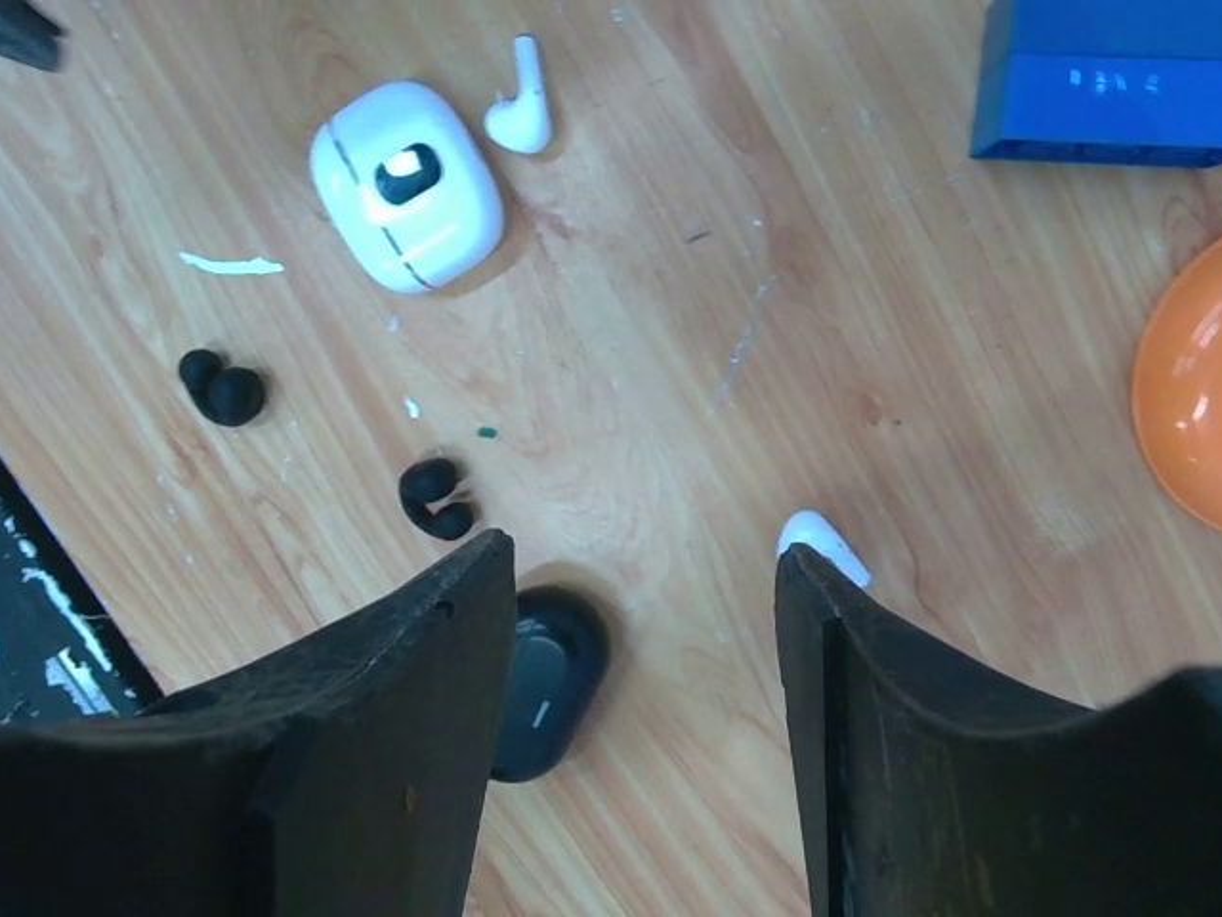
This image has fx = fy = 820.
the white charging case near (405, 180) est. width: 45 millimeters
